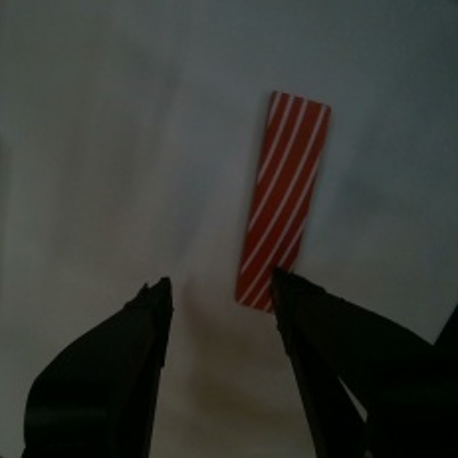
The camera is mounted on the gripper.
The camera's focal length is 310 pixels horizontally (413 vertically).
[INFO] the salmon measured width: 2.5 centimetres
